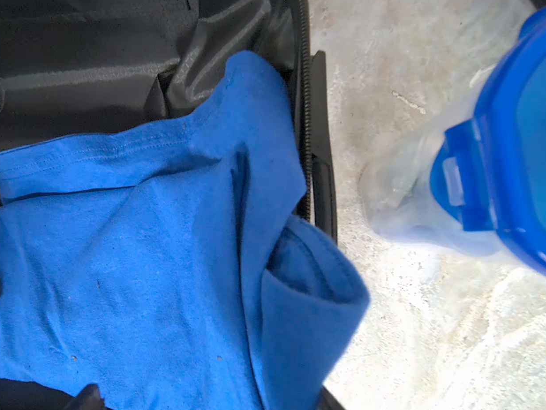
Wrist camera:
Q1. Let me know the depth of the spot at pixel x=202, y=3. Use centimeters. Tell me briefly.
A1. It's about 19.1 centimetres away.

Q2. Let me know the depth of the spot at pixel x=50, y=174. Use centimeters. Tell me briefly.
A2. It's about 18.8 centimetres away.

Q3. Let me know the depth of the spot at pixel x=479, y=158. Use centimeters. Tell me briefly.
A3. It's about 11.6 centimetres away.

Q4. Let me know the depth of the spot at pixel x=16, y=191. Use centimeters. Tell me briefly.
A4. It's about 19.4 centimetres away.

